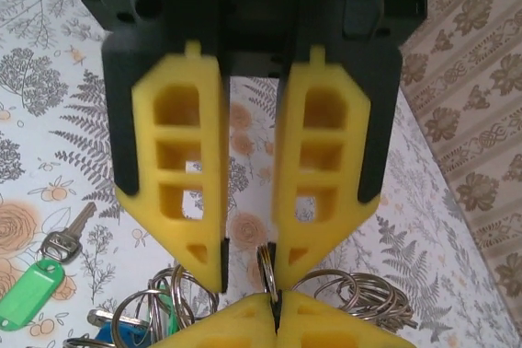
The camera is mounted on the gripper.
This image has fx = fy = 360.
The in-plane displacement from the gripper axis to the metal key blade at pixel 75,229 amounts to 14.9 cm left and 8.1 cm down.
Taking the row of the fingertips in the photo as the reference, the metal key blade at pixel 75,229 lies above it.
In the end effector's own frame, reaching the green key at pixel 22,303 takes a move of 16.2 cm left, 10.1 cm down and 10.5 cm forward.
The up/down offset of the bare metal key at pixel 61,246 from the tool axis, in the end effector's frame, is 8.6 cm down.
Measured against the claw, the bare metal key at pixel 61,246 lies left.
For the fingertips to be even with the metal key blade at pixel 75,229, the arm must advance 16.0 cm.
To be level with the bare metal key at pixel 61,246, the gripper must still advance 14.5 cm.
